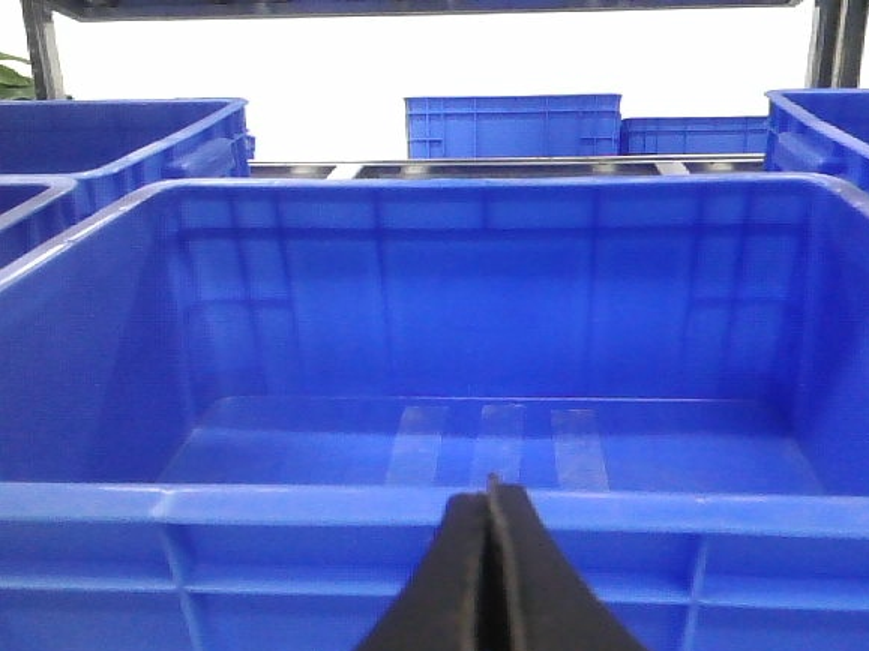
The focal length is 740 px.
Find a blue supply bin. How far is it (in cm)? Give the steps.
Position in the image: (533, 126)
Edges: (407, 128), (619, 124)
Span in the image = sqrt((619 - 407)^2 + (128 - 124)^2) = 212 px
Real span: about 42.1 cm
Distance = focal length * real span / span in the image = 740 * 42.1 / 212 = 147.0 cm
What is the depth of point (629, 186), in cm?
45.9
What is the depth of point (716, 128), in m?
1.791
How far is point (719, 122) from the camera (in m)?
1.788
